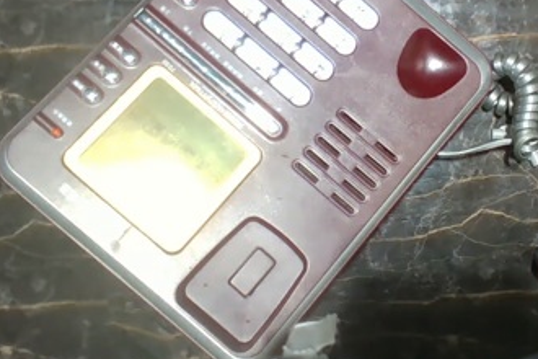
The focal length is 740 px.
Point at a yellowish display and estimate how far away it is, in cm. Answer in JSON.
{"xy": [163, 157], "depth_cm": 36.7}
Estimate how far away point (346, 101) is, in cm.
38.5
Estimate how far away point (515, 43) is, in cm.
42.2
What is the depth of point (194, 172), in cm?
36.8
